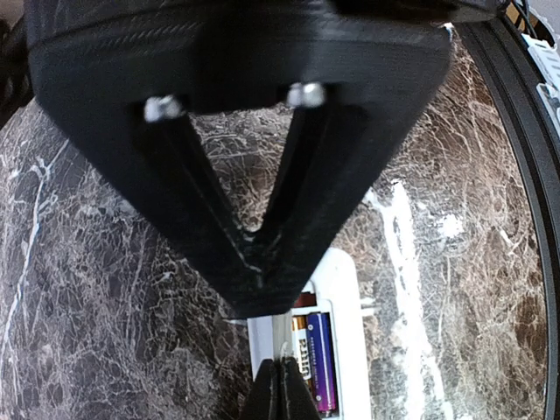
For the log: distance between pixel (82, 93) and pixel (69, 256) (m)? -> 0.166
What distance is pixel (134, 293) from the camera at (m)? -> 0.146
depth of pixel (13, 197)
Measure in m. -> 0.179
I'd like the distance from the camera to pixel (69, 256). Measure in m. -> 0.157
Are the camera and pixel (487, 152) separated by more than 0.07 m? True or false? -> true
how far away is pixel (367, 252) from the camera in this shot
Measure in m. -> 0.141
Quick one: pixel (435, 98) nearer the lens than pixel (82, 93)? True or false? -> false
